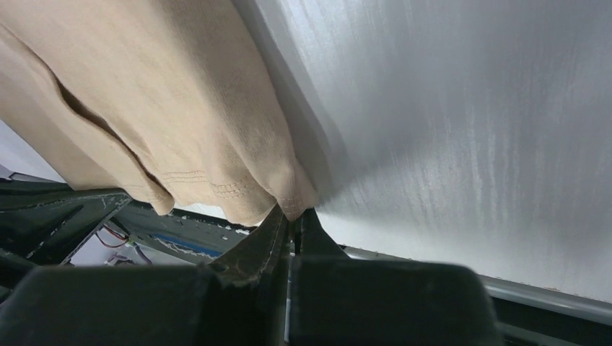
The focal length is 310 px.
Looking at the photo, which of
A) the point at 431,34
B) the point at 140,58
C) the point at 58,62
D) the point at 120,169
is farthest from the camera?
the point at 120,169

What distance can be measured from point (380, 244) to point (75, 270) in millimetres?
134

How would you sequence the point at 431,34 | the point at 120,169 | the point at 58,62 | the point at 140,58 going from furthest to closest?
1. the point at 120,169
2. the point at 58,62
3. the point at 140,58
4. the point at 431,34

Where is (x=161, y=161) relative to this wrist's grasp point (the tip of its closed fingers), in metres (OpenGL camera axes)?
(-0.071, 0.023, -0.019)

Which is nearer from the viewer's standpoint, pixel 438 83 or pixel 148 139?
pixel 438 83

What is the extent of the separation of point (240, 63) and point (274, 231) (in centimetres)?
5.4

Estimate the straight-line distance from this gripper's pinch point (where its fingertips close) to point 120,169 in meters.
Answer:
0.132

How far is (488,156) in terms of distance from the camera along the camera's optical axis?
0.083 metres

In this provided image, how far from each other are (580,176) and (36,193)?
310mm

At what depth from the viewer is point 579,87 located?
6.1cm

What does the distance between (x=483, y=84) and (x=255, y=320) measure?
2.74 inches

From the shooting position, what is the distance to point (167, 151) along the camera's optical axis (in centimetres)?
15.7

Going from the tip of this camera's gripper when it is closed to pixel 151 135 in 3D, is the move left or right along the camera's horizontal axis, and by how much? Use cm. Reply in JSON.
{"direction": "left", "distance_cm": 6.9}

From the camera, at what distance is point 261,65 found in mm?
93

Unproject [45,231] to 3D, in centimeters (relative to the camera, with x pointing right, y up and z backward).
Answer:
(-19.8, -4.7, -23.6)

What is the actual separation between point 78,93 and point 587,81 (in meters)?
0.196

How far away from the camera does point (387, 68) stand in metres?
0.076

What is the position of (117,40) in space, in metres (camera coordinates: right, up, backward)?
(-0.067, 0.047, -0.111)

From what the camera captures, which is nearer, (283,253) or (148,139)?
(283,253)

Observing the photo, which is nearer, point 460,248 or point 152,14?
point 152,14

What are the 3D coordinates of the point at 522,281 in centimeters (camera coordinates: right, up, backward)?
(8.7, -4.4, -12.1)

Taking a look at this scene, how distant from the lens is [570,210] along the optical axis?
0.085 m

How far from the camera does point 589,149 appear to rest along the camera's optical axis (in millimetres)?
69

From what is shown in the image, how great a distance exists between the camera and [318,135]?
10.6 centimetres

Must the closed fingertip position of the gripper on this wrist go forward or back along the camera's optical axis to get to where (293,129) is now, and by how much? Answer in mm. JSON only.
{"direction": "back", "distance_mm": 39}

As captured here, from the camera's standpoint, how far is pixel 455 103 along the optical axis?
0.075 meters

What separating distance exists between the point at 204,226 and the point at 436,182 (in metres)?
0.211
